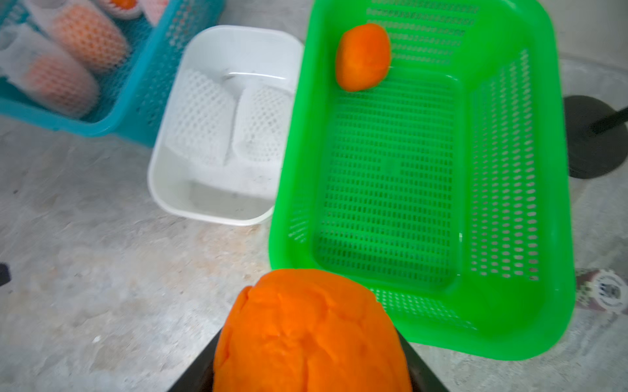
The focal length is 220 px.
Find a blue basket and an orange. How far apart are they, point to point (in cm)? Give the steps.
Blue basket: at (127, 113), depth ≈ 23.9 cm
Orange: at (308, 336), depth ≈ 6.0 cm
Offset across the image ≈ 23.2 cm
Depth offset = 23.9 − 6.0 = 17.9 cm
Straight-line distance = √(offset across the image² + depth offset²) = √(23.2² + 17.9²) = 29.3 cm
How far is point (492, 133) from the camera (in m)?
0.279
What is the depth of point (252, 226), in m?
0.311
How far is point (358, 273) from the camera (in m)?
0.288
